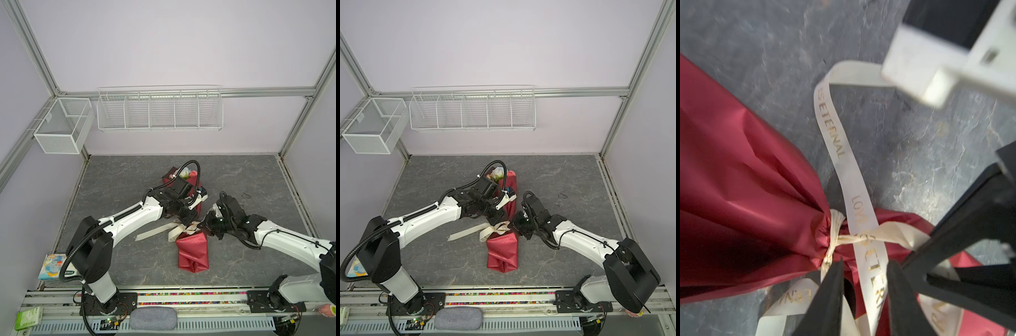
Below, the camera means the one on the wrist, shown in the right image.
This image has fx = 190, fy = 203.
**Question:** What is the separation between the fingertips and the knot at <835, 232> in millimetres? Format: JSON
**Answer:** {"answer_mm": 74}

